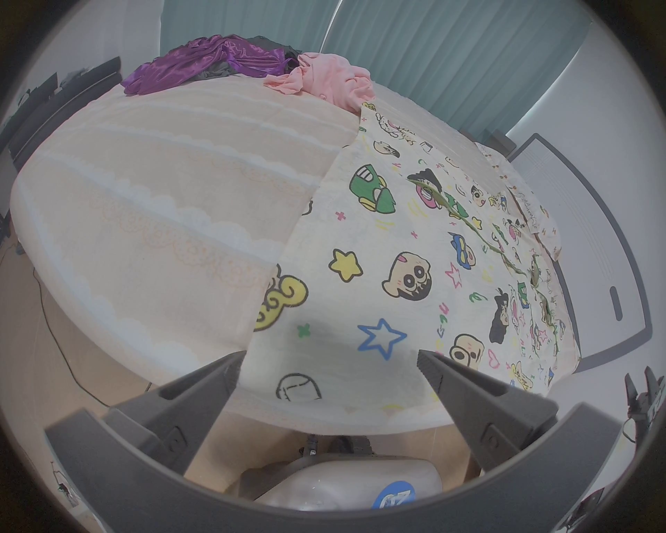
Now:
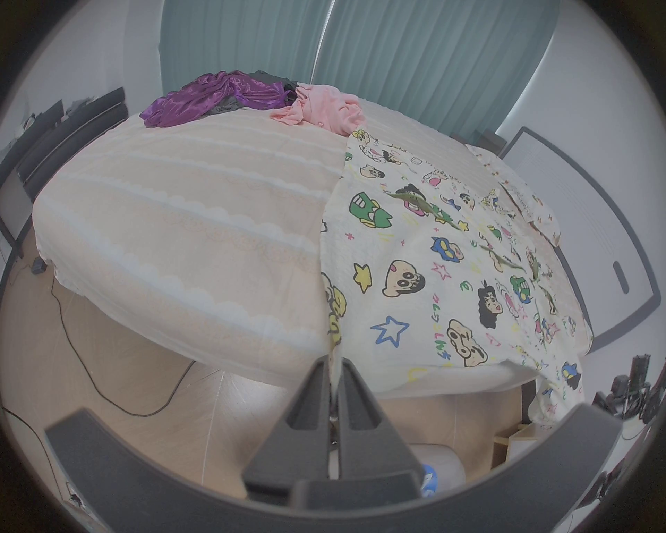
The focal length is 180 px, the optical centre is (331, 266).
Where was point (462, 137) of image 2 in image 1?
[471, 135]
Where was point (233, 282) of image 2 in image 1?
[172, 316]
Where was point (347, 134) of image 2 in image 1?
[353, 109]
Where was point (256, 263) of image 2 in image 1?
[203, 288]
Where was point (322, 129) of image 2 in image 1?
[324, 101]
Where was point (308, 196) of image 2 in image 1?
[293, 182]
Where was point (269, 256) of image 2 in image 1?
[223, 277]
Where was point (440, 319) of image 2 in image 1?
moved
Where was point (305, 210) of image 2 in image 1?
[287, 203]
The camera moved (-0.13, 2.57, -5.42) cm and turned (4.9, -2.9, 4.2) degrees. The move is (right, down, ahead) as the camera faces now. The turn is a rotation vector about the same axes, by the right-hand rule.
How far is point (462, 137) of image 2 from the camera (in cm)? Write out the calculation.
Same point in image 1: (471, 135)
Lens distortion: too large to triangulate
Estimated depth ≈ 123.6 cm
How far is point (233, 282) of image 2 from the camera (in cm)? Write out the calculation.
Same point in image 1: (172, 316)
Lens distortion: too large to triangulate
Estimated depth ≈ 12.8 cm
